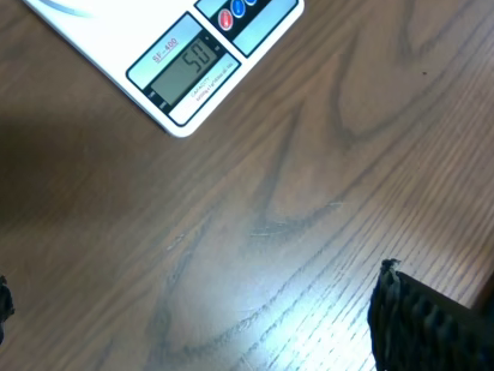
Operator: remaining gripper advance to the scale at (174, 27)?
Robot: 22.0cm from the fingertips.
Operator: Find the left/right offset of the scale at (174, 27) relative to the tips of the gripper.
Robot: I'd say 1.3cm left.
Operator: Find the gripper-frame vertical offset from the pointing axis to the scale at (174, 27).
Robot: Move the gripper 3.2cm up.
